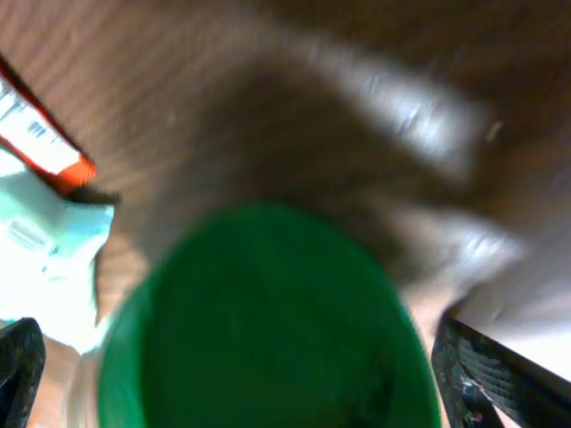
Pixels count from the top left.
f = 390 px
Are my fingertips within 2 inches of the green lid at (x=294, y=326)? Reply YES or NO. YES.
